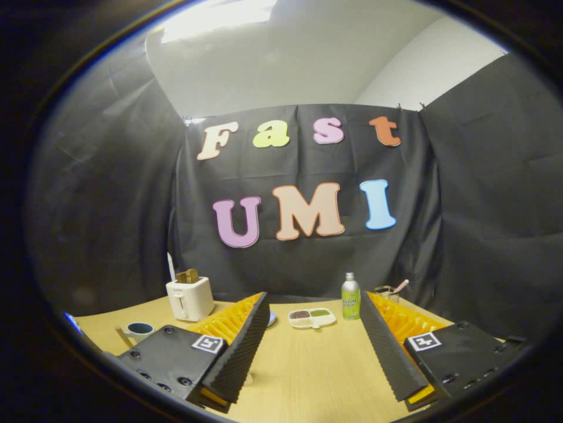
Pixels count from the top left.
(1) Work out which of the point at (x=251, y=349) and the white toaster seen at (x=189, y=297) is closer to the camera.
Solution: The point at (x=251, y=349)
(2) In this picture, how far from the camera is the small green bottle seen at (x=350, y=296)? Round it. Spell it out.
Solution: Fifty centimetres
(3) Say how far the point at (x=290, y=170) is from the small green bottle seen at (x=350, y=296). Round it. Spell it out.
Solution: Eighty-one centimetres
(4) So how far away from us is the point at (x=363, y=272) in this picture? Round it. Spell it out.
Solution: Eighty-two centimetres
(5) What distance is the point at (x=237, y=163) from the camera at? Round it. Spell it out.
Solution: One hundred fifteen centimetres
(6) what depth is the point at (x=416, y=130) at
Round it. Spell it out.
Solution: Ninety centimetres
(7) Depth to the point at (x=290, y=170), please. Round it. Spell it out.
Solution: One hundred six centimetres
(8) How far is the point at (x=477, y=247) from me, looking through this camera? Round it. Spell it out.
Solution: Forty-seven centimetres
